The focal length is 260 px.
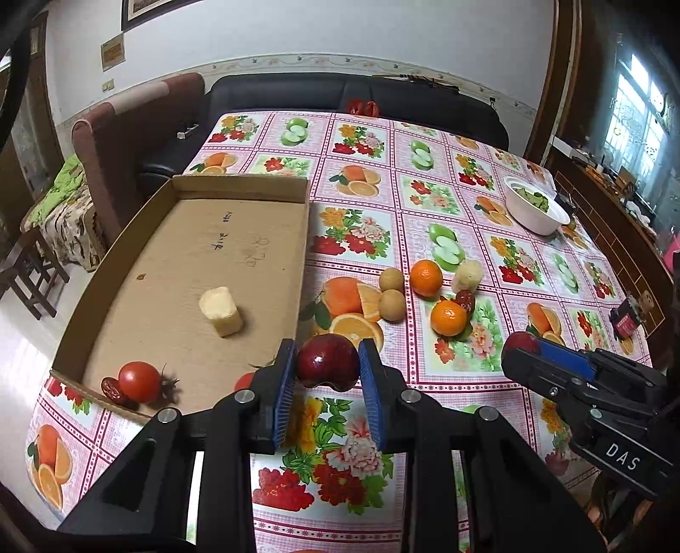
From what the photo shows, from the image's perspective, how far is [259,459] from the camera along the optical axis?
0.483ft

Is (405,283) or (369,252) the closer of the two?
(405,283)

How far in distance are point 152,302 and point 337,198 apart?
10.72 inches

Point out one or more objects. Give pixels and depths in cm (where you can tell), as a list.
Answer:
- pale glossy floor [21,340]
- counter [425,141]: 46.3 cm
- cardboard tray [238,187]: 32.6 cm

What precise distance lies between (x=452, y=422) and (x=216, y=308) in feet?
0.585

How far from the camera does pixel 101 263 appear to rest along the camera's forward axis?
0.196 meters

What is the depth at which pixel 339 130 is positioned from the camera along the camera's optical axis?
45.0 centimetres

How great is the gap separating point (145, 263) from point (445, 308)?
0.316 metres

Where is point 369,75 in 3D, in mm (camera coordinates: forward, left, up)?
(1242, -264, 1248)

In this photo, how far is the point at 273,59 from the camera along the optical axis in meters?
1.201

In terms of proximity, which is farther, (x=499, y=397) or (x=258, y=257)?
(x=258, y=257)

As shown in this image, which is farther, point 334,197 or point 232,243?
point 334,197

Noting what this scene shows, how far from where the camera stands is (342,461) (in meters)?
0.152

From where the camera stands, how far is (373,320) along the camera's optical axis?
235 millimetres

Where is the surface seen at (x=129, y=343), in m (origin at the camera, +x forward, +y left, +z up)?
(0.185, 0.180, -0.059)

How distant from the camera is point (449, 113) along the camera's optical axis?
1.163 m

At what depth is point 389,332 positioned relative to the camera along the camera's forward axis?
22.7 cm

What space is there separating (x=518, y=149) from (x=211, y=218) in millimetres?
1866
